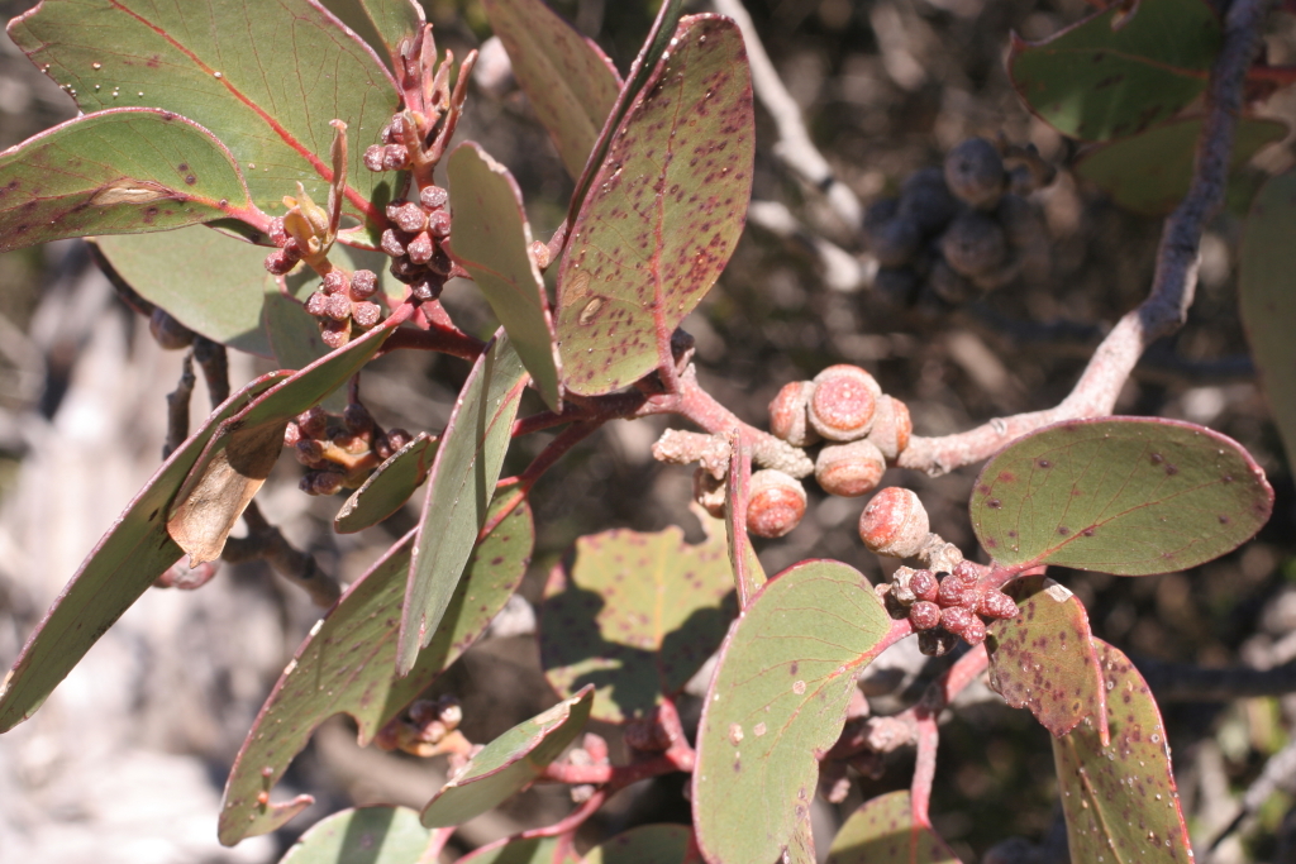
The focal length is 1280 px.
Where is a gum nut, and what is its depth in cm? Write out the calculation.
Pixel: (843, 402)
Endpoints: (830, 439), (856, 367)
Apparent span = sqrt((856 - 830)**2 + (439 - 367)**2) = 77 px
Actual span ~ 1.2 cm
Depth = focal length * actual span / apparent span = 1280 * 1.2 / 77 = 19.9 cm
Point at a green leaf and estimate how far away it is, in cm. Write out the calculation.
Pixel: (658, 213)
Endpoints: (589, 394), (732, 20)
Apparent span = sqrt((732 - 589)**2 + (394 - 20)**2) = 400 px
Actual span ~ 5.0 cm
Depth = focal length * actual span / apparent span = 1280 * 5.0 / 400 = 16.0 cm
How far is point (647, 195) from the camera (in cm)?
15.8
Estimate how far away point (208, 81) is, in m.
0.168
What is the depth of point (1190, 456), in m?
0.154
